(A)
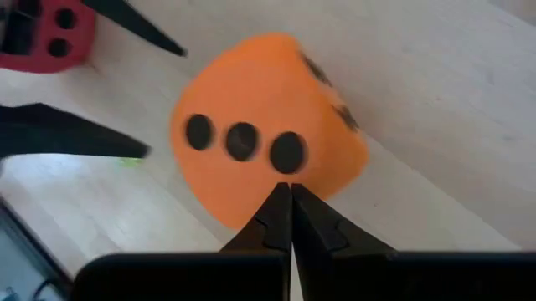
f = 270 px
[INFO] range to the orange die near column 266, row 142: 5 inches
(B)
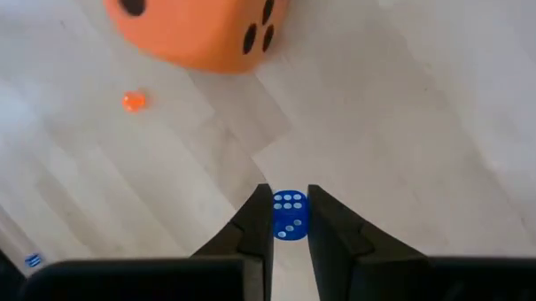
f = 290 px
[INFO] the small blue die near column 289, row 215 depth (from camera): 4 inches
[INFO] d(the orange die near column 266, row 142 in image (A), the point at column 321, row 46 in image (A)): 4 inches
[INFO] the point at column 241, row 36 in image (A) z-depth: 8 inches
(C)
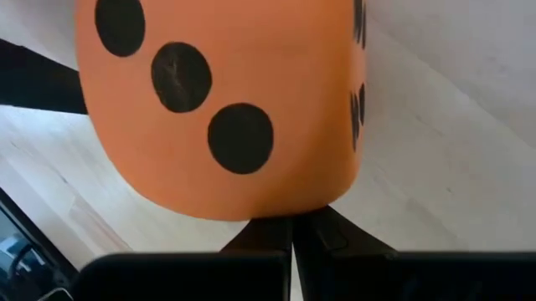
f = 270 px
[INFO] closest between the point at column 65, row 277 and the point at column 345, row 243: the point at column 345, row 243
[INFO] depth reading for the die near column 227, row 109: 3 inches
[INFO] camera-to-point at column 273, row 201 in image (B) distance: 4 inches
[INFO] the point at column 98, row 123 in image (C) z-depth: 3 inches
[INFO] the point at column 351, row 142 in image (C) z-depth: 3 inches
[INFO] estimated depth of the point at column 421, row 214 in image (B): 8 inches
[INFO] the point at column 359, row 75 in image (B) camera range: 8 inches
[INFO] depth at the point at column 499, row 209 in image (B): 8 inches
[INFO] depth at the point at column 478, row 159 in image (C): 4 inches
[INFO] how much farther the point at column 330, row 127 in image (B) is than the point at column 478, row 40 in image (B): 2 inches
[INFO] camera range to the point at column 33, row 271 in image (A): 13 inches
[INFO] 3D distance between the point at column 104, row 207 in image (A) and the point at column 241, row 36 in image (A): 9 inches
